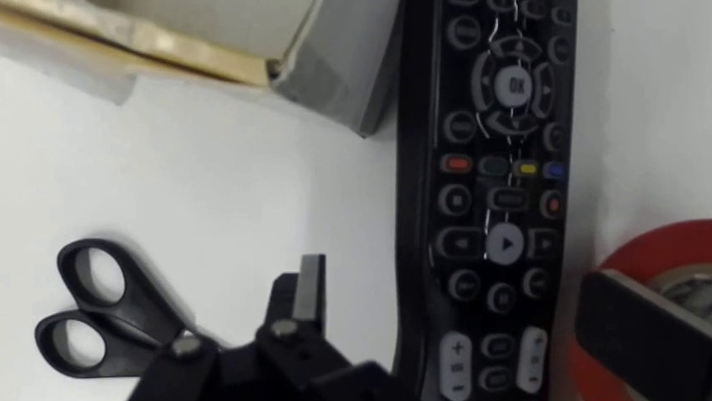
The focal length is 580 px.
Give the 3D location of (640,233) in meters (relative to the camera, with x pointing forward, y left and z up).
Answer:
(0.176, -0.085, -0.010)

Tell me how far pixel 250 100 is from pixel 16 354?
0.136 m

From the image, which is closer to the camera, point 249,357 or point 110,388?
point 249,357

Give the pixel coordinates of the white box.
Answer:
[323, 68]

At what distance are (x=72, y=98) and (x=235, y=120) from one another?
6.5cm

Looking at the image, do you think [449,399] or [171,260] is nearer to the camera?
[449,399]

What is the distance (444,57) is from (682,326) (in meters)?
0.082

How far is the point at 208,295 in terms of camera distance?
0.668ft

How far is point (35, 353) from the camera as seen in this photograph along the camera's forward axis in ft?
0.714

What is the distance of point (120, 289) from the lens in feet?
0.680

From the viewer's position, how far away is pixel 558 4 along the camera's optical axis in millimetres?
154

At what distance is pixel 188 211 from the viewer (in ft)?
0.671

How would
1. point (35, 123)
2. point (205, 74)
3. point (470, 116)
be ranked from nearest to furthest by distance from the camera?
1. point (205, 74)
2. point (470, 116)
3. point (35, 123)

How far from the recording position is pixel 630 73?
6.92 inches

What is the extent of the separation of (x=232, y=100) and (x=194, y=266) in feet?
0.198

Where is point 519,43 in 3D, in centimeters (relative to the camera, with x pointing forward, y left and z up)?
(15.0, -4.2, 4.0)

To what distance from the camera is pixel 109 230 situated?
211 millimetres

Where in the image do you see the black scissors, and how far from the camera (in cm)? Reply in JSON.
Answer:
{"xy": [137, 331], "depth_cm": 20.6}

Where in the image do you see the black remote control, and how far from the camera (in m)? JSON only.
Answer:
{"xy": [500, 188], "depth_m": 0.150}

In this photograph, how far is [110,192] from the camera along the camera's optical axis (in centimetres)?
21.1
